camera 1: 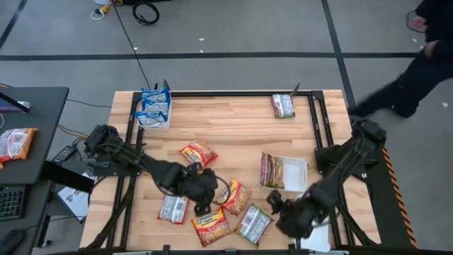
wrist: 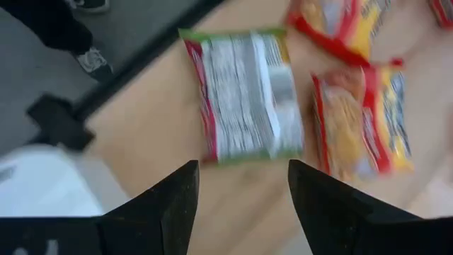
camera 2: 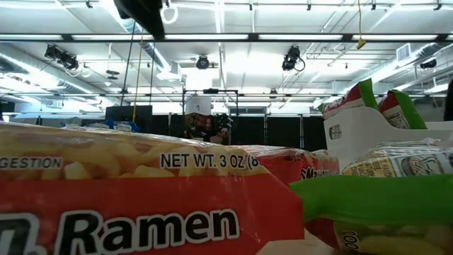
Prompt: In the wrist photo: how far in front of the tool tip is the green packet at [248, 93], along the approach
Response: 11.2 centimetres.

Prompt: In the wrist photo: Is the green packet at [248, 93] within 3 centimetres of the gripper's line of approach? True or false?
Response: True.

